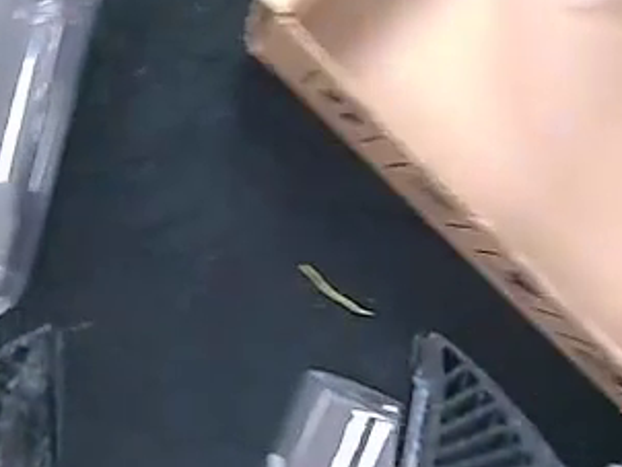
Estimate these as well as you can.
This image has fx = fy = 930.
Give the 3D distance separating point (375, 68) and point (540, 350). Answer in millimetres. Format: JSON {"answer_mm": 93}
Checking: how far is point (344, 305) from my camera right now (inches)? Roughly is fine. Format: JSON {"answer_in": 11}
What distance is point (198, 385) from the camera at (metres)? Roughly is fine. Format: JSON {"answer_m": 0.27}
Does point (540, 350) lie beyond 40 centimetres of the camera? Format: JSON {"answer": false}
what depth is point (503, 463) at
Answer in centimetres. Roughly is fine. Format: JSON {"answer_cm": 11}
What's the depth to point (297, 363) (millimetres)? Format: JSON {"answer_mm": 272}
